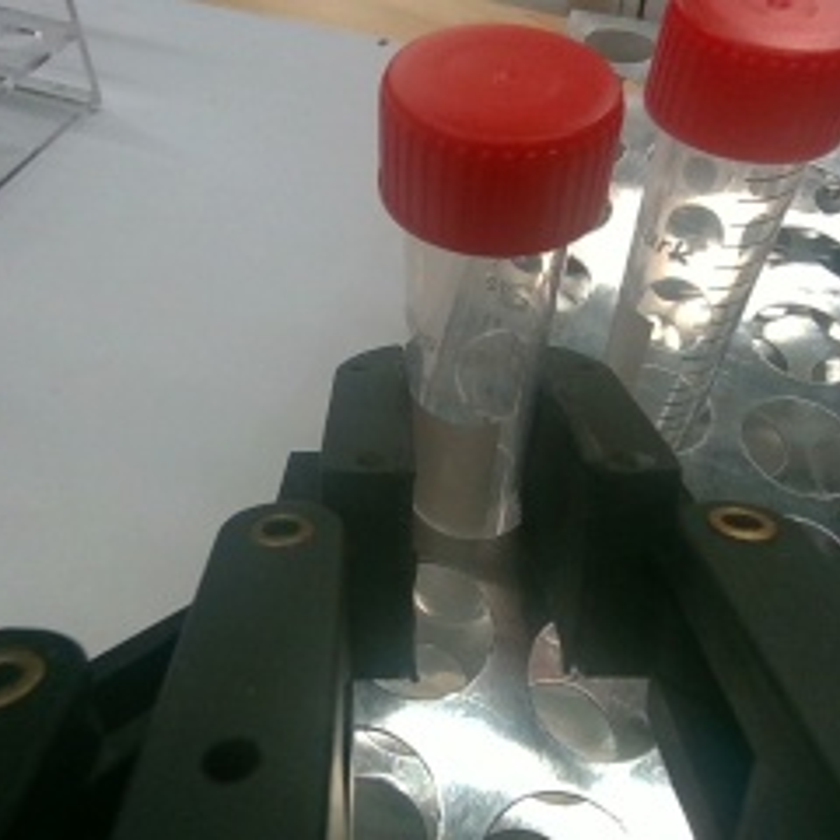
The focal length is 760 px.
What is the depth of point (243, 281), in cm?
24.0
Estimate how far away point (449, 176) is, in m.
0.062
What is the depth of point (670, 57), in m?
0.077
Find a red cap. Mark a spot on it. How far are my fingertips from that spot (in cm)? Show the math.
Where the fingertips would meet: at (472, 464), depth ~ 11.2 cm
Red cap: at (502, 96), depth ~ 6.2 cm
Ahead = object depth - fingertip depth = 6.2 - 11.2 = -5.0 cm
Right of the fingertips ~ -0.1 cm
Down from the fingertips ~ -3.3 cm
Straight-line distance = sqrt(ahead**2 + right**2 + down**2) = sqrt((-5.0)**2 + (-0.1)**2 + (-3.3)**2) = 6.0 cm
